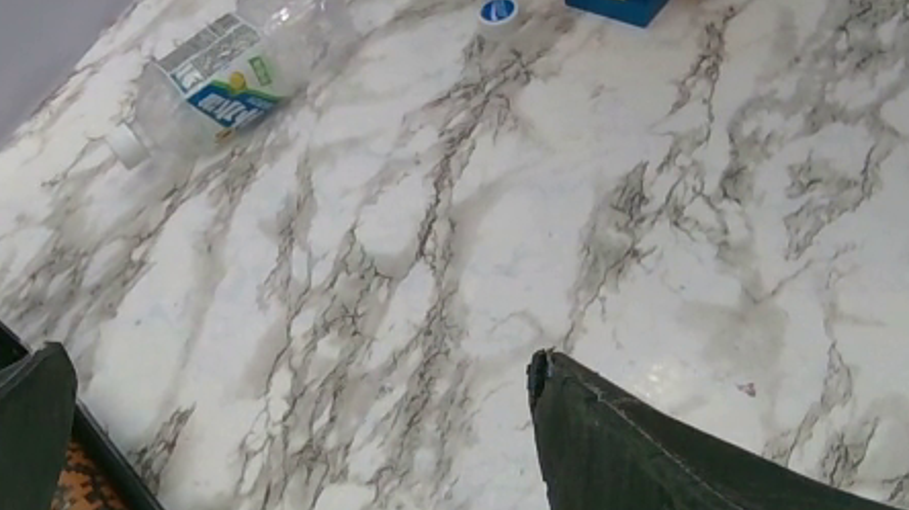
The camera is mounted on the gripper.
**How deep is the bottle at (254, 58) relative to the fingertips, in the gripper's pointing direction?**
39.2 centimetres

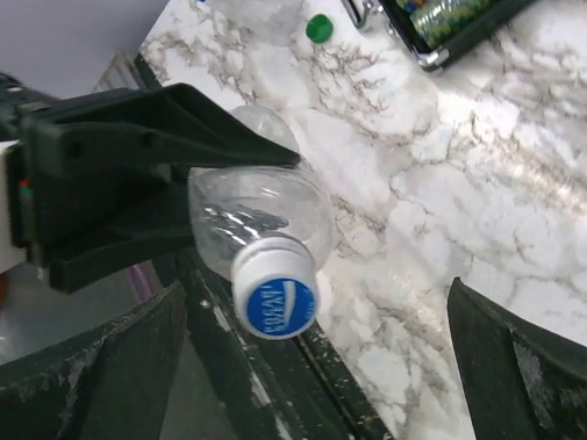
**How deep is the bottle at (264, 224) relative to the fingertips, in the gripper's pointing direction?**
4.1 centimetres

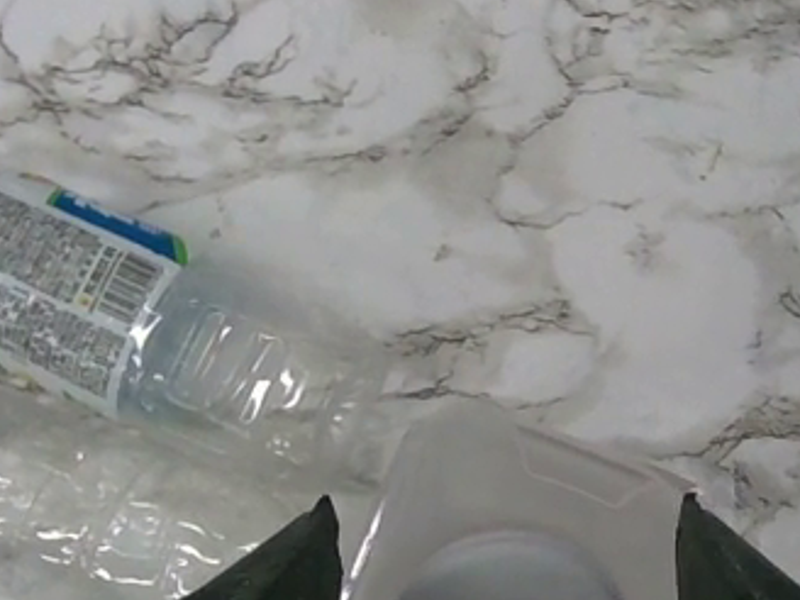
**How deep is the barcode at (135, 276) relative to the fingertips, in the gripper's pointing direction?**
14.9 centimetres

